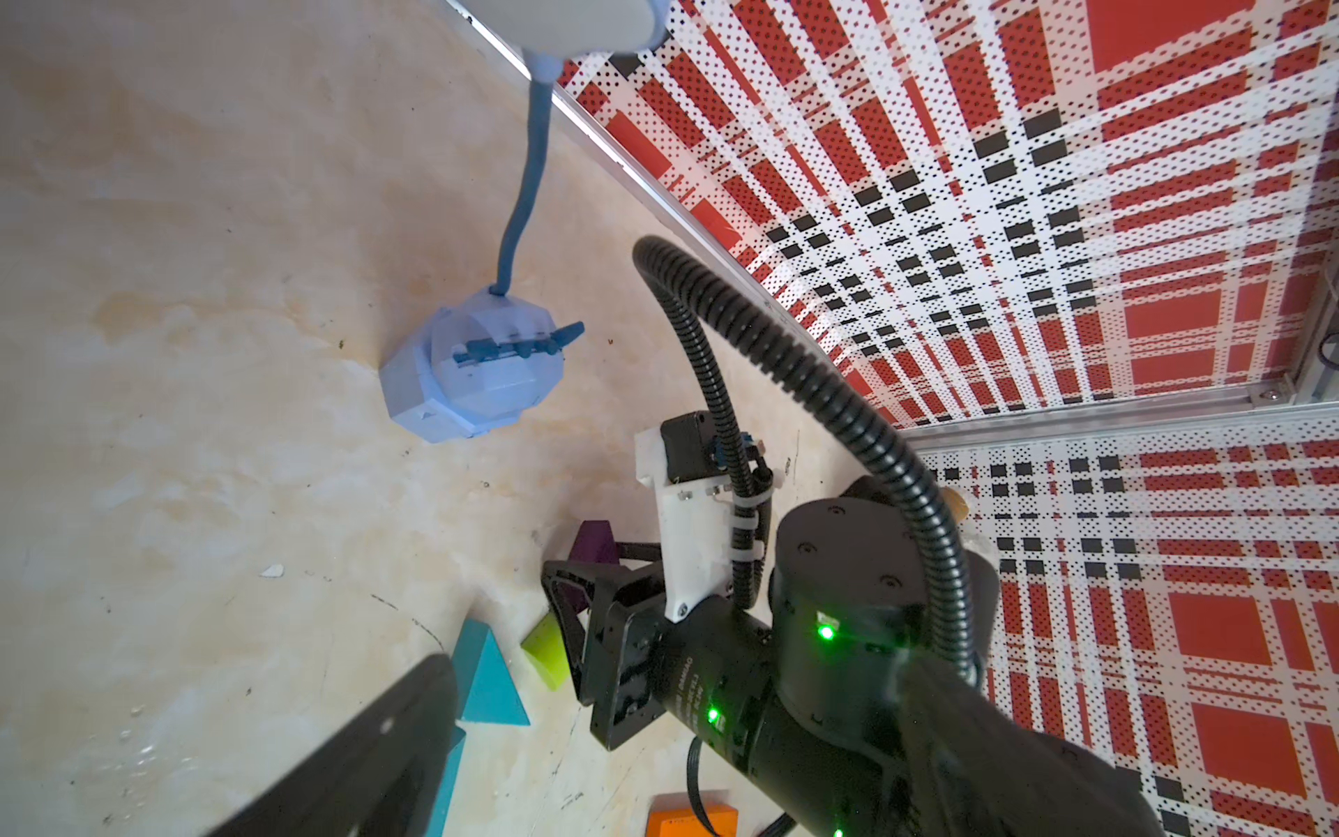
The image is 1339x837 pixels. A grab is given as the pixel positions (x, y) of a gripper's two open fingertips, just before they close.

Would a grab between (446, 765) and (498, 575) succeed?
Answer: Yes

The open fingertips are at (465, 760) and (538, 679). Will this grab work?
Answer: No

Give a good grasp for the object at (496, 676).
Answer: [[471, 593], [478, 748]]

